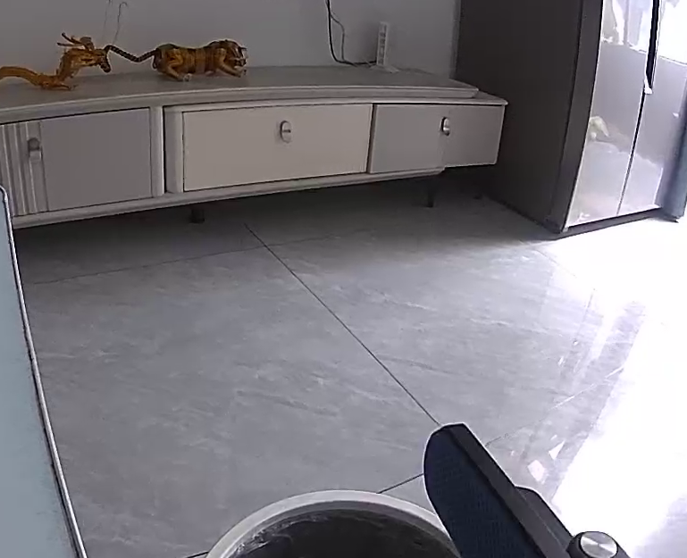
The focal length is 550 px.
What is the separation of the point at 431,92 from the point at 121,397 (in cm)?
127.2

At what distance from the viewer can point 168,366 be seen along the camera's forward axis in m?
0.97

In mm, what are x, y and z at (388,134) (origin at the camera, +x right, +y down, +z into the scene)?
(144, -421, 1591)

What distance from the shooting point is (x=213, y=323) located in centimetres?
111.3

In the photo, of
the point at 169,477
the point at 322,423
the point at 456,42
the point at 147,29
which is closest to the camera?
the point at 169,477

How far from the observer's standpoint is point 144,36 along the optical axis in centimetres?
132.5

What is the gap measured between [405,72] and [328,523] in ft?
5.41

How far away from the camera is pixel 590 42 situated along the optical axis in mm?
1492

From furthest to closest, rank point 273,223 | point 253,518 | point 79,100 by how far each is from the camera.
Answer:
1. point 273,223
2. point 79,100
3. point 253,518

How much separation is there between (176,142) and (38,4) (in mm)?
530

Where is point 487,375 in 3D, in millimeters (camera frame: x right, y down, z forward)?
(302, 193, 1096)

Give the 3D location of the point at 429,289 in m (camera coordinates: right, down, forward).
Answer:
(0.217, 0.027, 1.374)

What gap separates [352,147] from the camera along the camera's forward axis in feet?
5.10

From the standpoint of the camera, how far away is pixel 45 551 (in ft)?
0.55

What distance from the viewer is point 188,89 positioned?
1229 millimetres

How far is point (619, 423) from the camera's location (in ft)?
3.32

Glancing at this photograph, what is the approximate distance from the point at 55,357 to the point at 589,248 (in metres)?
1.66

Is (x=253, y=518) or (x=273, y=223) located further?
(x=273, y=223)

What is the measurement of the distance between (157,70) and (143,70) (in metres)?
0.04

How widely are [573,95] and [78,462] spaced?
1.69m

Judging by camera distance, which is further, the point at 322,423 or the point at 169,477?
the point at 322,423

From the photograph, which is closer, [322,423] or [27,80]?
[322,423]

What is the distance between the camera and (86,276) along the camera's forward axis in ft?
3.91
